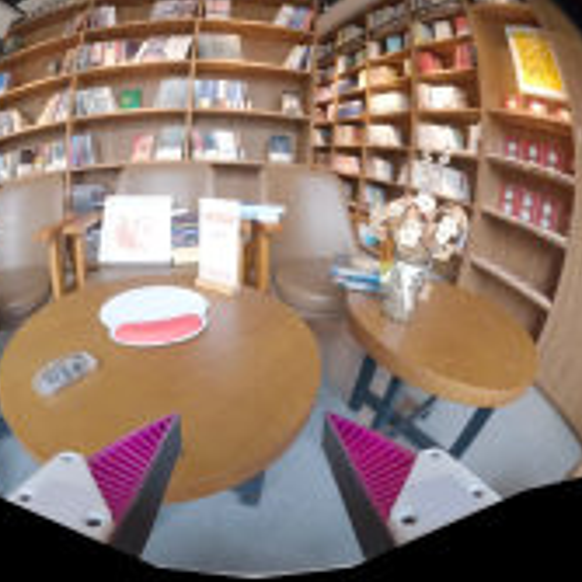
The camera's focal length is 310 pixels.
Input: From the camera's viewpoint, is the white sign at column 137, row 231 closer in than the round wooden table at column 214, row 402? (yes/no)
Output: no
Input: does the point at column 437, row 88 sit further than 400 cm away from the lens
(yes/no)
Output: no
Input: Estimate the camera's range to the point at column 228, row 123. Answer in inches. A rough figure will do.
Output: 83 in
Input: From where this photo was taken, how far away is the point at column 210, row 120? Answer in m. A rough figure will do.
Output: 2.04 m
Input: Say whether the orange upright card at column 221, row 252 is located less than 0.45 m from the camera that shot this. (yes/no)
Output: no
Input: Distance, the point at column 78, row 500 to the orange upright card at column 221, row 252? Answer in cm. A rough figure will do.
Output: 67 cm
